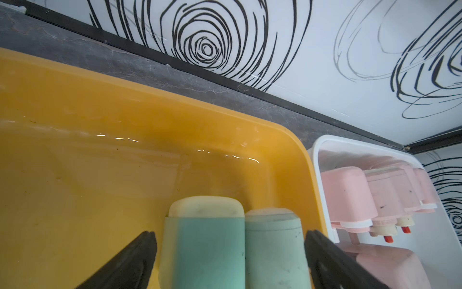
Getting the TCP in line with the yellow box near (111,147) takes 127 millimetres to the left and 9 millimetres up.
